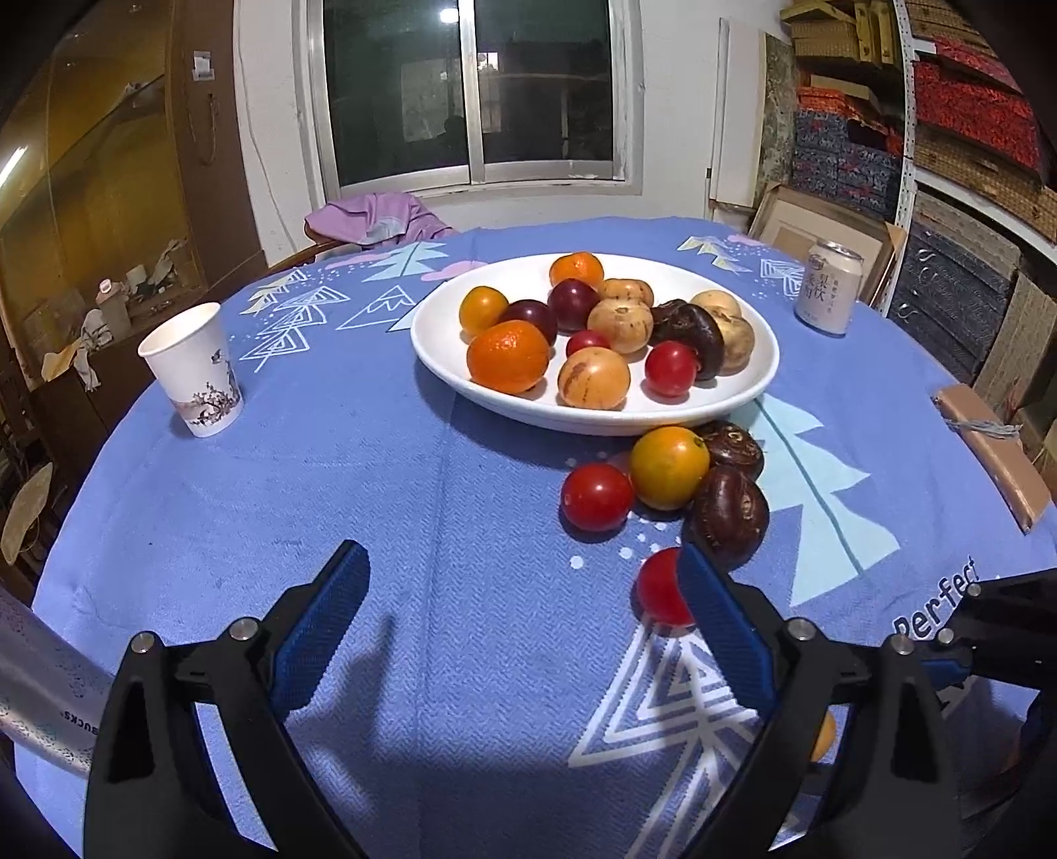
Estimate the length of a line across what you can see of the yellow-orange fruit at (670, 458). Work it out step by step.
Physical size: about 3.9 cm
Endpoints: (643, 504), (689, 429)
Size in the image = sqrt((689 - 643)^2 + (504 - 429)^2) = 88 px
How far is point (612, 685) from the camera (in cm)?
12.4
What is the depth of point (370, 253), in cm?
53.1
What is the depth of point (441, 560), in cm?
16.7
